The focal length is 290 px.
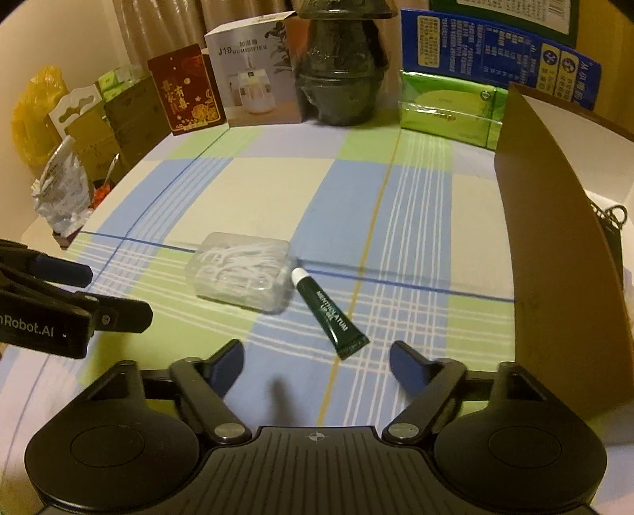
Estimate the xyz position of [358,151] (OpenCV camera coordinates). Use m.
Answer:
(0.056, -0.159, 0.358)

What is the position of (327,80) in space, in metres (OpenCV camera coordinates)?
(0.016, -0.262, 0.338)

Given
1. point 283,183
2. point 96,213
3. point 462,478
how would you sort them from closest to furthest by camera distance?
point 462,478, point 283,183, point 96,213

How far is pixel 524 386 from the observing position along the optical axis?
2.78 inches

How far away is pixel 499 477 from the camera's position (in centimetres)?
3.8

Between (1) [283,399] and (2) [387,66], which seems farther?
(2) [387,66]

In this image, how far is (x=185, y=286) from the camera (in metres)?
0.26

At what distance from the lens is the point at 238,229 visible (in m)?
0.29

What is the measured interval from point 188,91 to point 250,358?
45.7cm

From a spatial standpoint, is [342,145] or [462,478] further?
[342,145]

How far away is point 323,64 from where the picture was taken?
12.87 inches

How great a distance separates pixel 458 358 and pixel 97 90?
65.45 inches

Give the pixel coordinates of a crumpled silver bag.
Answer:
[61, 190]

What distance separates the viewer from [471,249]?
24.3 centimetres

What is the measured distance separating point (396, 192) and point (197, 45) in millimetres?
389

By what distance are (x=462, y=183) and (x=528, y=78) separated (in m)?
0.19

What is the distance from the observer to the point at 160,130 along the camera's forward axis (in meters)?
1.08

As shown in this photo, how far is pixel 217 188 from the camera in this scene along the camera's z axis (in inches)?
13.51
